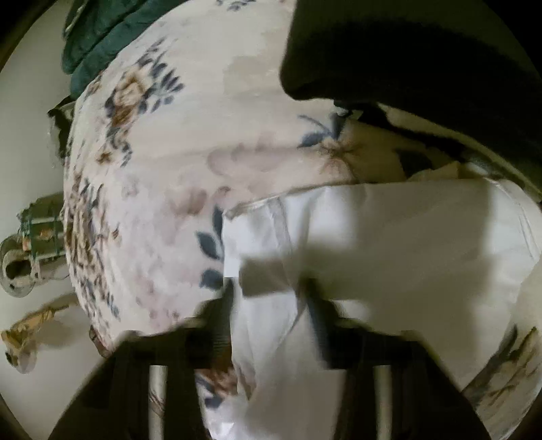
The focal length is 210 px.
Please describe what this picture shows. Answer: A plain white cloth lies on rumpled floral-patterned fabric, with a large black item at the upper right and blurred dark gripper fingers at the bottom.
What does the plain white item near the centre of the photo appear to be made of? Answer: Soft woven fabric
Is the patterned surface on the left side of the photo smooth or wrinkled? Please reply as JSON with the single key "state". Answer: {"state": "wrinkled"}
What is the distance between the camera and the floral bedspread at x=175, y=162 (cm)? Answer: 17.5 cm
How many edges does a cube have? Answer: A cube has twelve edges.
